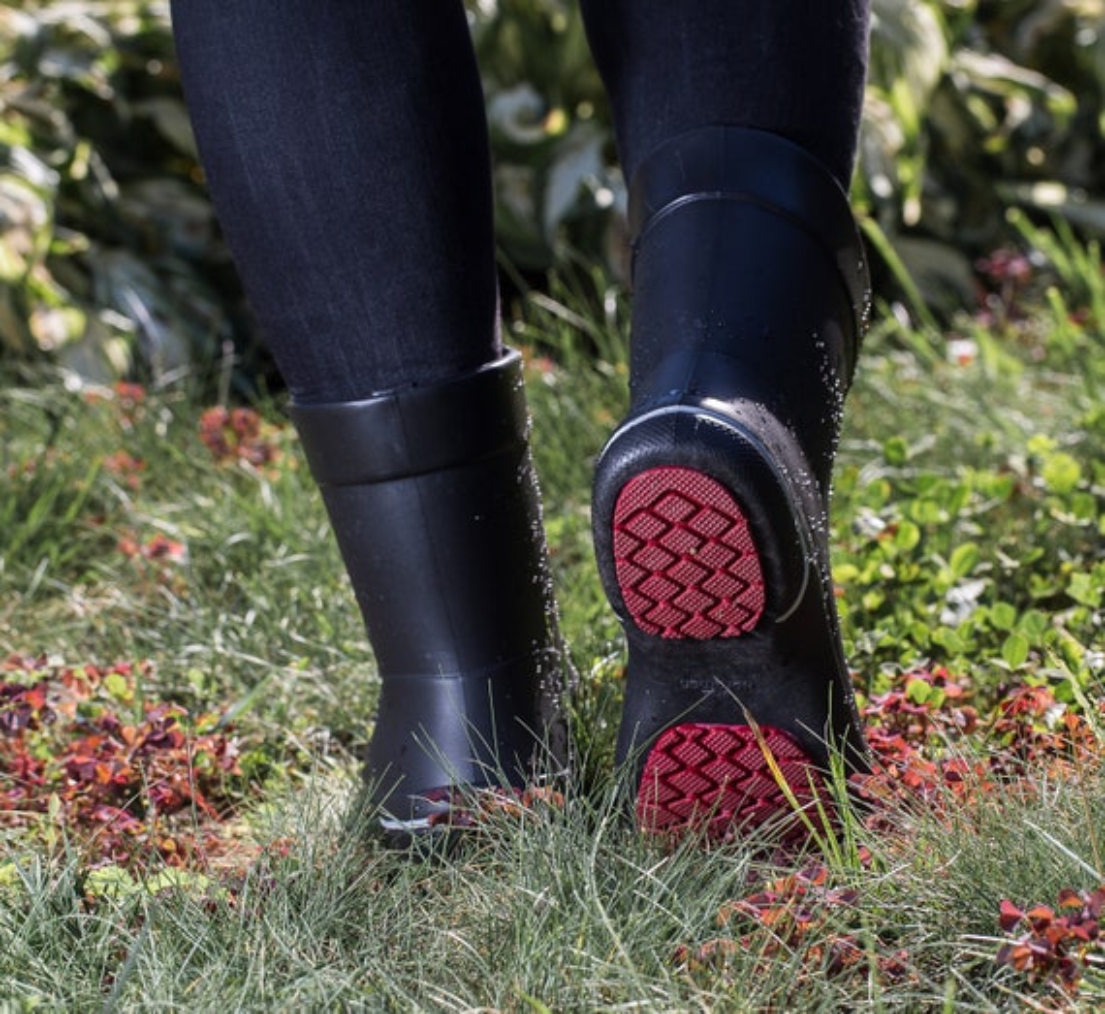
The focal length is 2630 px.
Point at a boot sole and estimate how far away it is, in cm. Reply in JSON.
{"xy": [712, 621], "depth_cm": 128.8}
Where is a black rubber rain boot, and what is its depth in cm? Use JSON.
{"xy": [733, 481], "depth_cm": 124.9}
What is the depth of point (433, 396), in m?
1.354
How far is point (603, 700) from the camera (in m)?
1.462
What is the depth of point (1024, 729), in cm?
142.1
